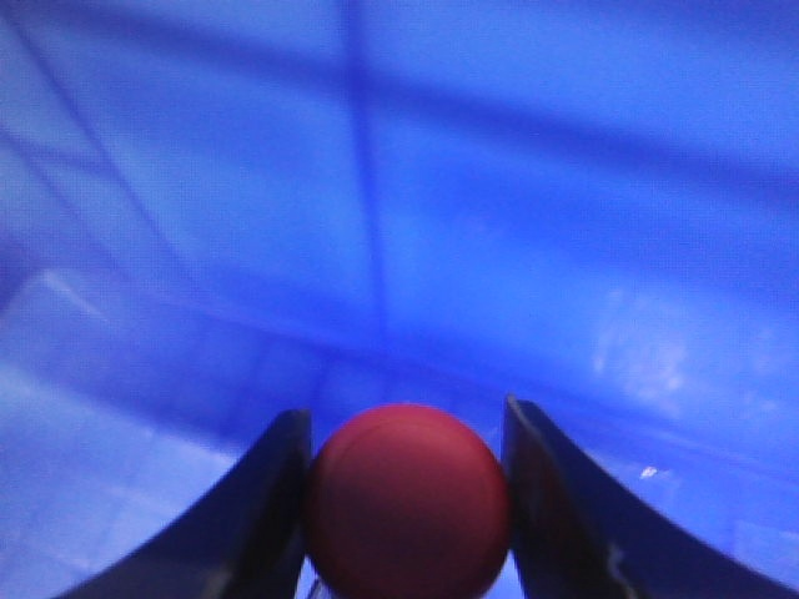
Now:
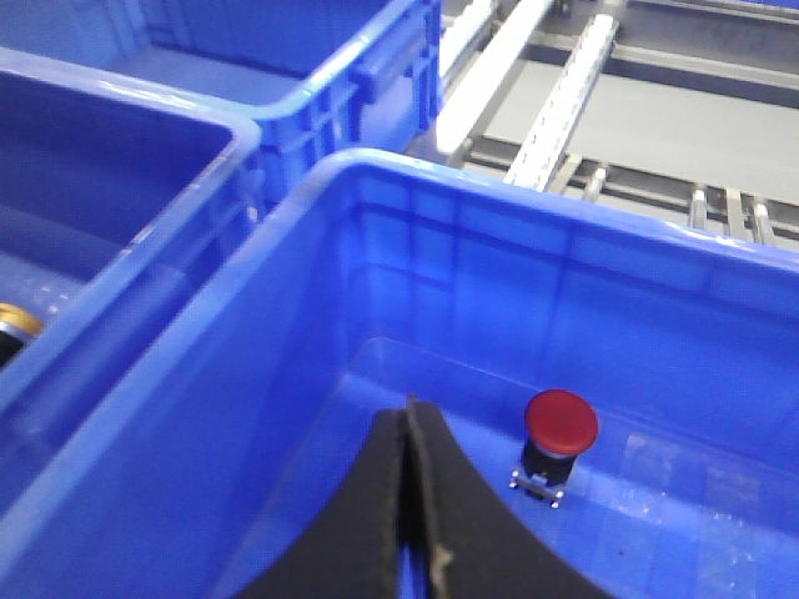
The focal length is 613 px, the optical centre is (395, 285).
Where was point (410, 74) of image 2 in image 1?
out of view
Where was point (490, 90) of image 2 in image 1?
out of view
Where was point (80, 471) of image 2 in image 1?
out of view
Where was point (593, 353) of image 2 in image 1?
[490, 316]
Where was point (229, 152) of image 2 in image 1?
out of view
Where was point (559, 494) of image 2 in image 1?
out of view
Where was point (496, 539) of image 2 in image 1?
on the gripper
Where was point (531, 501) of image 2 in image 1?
out of view
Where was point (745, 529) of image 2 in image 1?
out of view
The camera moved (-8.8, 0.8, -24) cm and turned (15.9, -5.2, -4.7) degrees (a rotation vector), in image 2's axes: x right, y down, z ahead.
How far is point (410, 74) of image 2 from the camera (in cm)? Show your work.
In image 1: out of view, so can't triangulate
Depth by eye ≈ 57.0 cm
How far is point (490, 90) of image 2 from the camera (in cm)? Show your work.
In image 1: out of view, so can't triangulate
Depth by eye ≈ 70.2 cm
